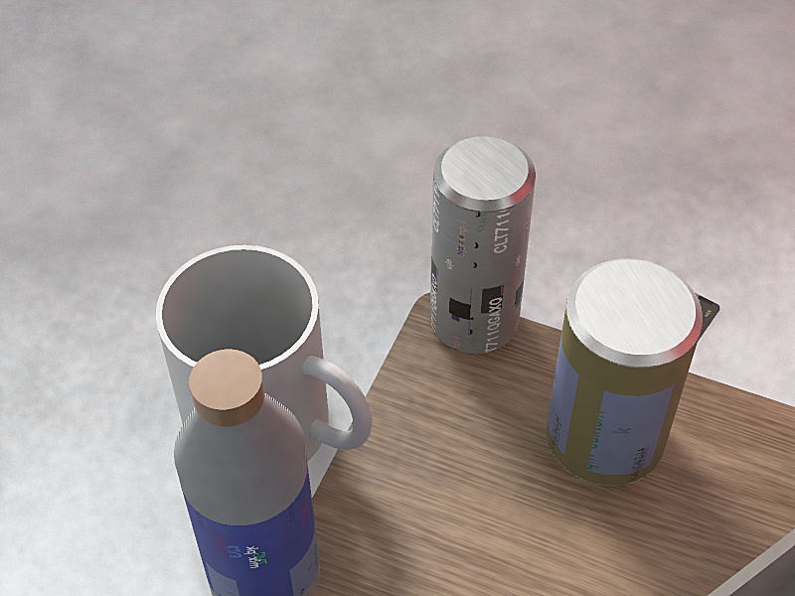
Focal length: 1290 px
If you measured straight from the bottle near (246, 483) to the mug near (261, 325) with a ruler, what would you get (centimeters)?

around 18.3 centimetres

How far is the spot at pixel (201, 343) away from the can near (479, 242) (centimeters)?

around 16.6 centimetres

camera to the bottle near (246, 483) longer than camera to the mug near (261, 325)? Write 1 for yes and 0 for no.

0

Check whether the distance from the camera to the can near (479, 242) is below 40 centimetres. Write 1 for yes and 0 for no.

0

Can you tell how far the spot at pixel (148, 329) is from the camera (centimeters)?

around 76.9 centimetres

